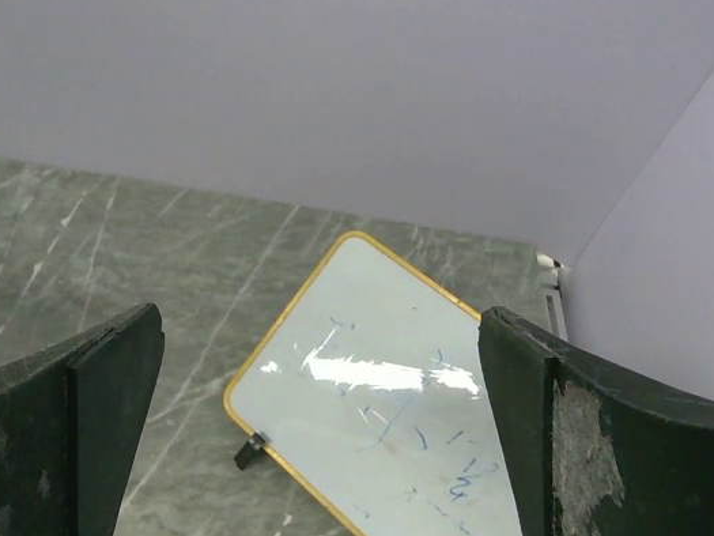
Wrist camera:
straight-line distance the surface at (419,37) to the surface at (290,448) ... 41 centimetres
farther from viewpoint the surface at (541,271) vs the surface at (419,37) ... The surface at (541,271)
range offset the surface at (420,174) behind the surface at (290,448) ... 18 centimetres
